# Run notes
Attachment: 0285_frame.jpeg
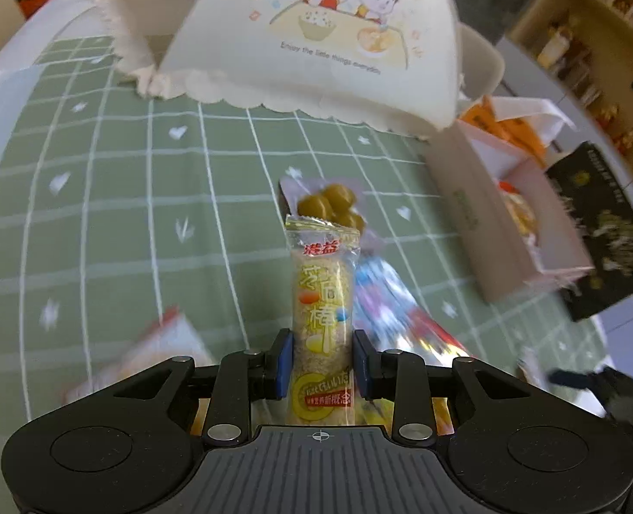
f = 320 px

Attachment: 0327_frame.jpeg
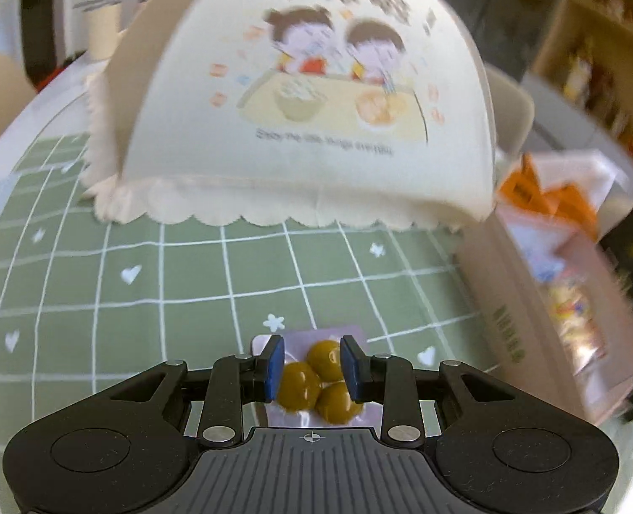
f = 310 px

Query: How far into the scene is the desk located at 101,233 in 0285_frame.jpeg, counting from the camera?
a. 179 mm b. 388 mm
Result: a
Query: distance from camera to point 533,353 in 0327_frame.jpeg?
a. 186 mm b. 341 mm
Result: a
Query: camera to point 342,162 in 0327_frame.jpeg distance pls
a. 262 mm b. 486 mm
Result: a
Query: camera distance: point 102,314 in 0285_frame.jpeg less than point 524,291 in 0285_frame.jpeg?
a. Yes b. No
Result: a
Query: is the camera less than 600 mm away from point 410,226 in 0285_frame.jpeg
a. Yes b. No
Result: a
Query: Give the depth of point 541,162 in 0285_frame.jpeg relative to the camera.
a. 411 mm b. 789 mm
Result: a
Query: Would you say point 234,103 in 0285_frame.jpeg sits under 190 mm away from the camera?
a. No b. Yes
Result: a
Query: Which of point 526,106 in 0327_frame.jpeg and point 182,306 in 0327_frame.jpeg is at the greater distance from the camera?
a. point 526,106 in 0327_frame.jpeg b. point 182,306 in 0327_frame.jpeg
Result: a
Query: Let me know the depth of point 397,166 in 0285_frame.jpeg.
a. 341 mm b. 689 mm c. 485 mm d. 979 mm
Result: a
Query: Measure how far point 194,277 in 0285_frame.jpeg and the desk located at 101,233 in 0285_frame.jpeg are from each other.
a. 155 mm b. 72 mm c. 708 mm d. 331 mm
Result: b
